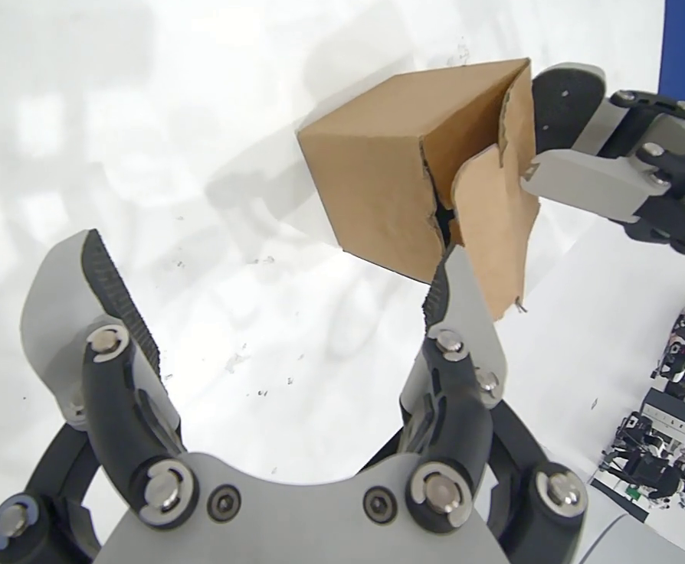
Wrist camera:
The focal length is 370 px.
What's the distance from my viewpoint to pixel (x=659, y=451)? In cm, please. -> The camera is 508.5 centimeters from pixel (x=659, y=451).
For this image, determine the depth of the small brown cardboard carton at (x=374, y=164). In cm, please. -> Around 15.8 centimeters.
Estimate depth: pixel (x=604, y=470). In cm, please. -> Maybe 494.5 centimeters.
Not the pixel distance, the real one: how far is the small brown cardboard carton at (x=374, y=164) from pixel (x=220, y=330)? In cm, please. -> Close to 12.2 centimeters.
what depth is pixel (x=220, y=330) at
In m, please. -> Around 0.203 meters.
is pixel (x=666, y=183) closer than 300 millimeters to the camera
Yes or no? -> yes
